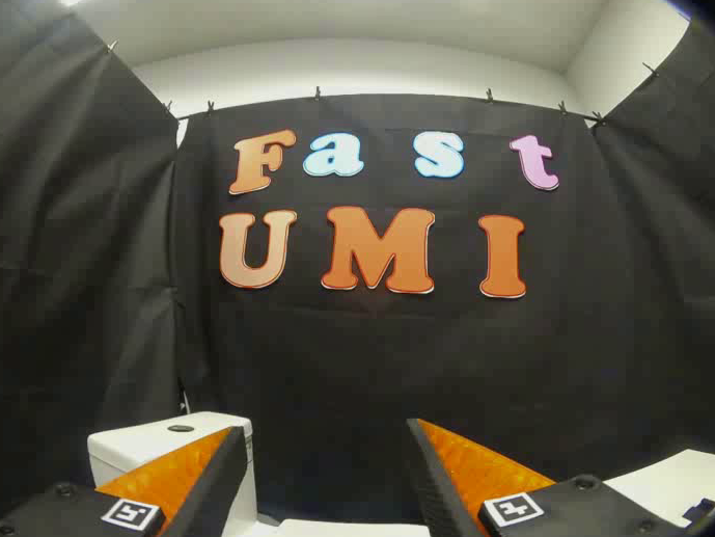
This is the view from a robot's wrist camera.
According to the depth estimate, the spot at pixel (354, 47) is 1.89 metres from the camera.
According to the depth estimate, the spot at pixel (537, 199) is 1.28 metres from the camera.
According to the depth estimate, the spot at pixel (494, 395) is 1.12 metres from the camera.
